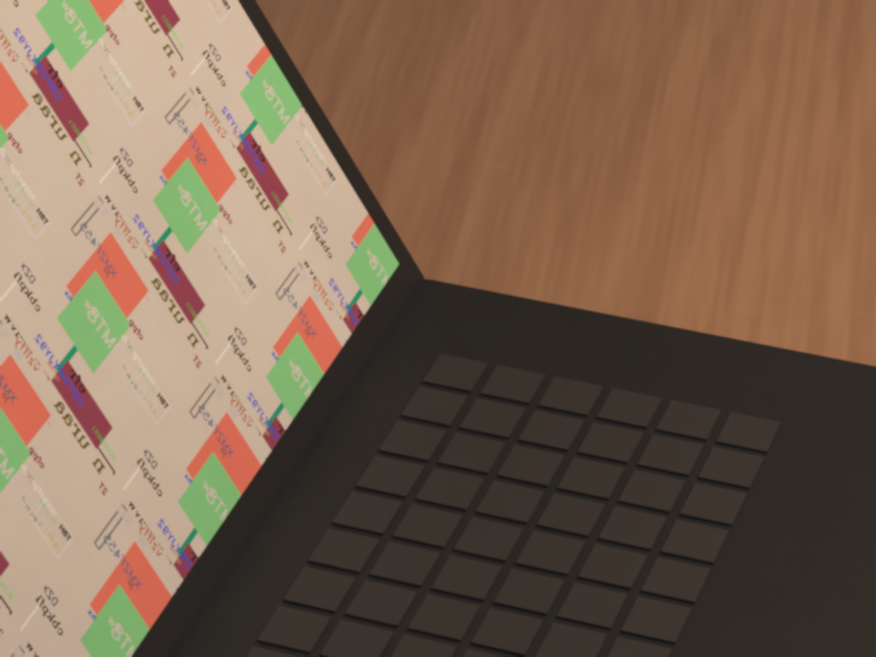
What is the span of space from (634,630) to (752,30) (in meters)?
0.37

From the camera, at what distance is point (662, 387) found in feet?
3.43

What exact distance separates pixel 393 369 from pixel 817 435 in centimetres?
13.5

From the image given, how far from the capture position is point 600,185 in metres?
1.17

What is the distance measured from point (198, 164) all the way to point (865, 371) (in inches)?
8.60

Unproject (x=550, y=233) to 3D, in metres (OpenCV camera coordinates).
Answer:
(0.038, -0.032, 1.141)

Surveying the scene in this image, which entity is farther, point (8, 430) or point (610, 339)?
point (610, 339)

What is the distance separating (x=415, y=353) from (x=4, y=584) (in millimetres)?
209

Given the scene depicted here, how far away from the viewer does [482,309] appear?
3.550ft

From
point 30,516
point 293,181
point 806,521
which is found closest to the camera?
point 30,516

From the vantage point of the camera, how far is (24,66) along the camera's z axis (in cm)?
95.9

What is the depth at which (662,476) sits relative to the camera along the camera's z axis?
1.01 metres

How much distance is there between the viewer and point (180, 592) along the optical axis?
37.54 inches

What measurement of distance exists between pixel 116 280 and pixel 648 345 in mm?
187

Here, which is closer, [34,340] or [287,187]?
[34,340]

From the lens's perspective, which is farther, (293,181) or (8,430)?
(293,181)

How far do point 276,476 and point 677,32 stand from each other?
322mm

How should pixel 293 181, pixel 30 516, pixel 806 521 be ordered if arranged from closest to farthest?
pixel 30 516 < pixel 806 521 < pixel 293 181

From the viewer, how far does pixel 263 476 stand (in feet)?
3.28

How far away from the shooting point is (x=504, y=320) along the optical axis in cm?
107.7

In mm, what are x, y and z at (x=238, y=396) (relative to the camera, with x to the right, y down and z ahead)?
(-59, 20, 1000)

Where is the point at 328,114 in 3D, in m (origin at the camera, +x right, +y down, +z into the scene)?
(-0.039, -0.077, 1.207)

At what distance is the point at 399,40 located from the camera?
1251mm
